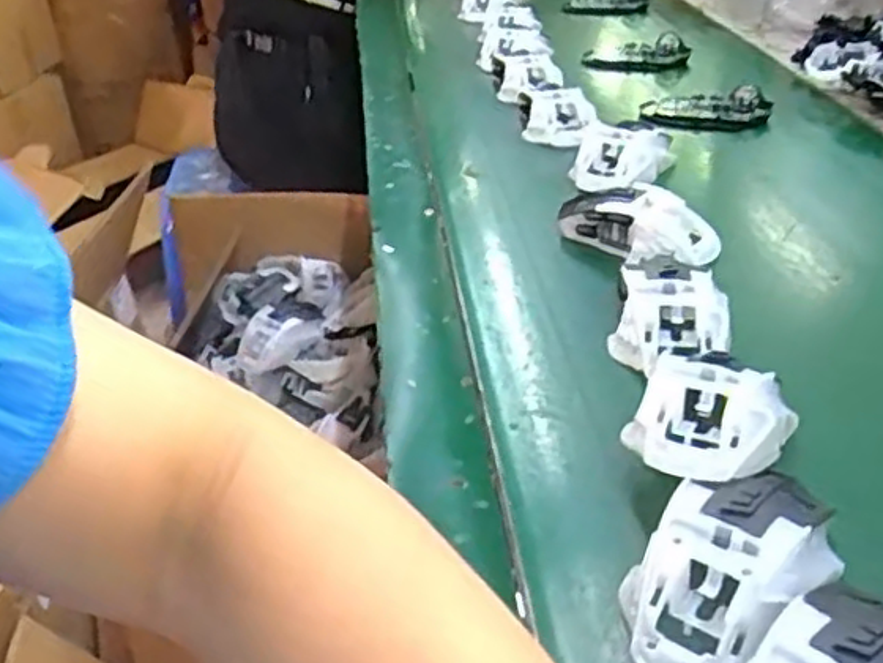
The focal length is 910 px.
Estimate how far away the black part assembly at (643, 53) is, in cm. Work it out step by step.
Endpoints: (582, 64), (691, 48)
Actual size ~ 12.4 cm
Size in the image = sqrt((691 - 582)**2 + (64 - 48)**2) = 110 px
Depth = focal length * actual size / size in the image = 910 * 12.4 / 110 = 102.6 cm
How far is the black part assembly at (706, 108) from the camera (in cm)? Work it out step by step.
Endpoints: (644, 122), (772, 101)
Actual size ~ 12.0 cm
Size in the image = sqrt((772 - 644)**2 + (122 - 101)**2) = 130 px
Depth = focal length * actual size / size in the image = 910 * 12.0 / 130 = 84.0 cm
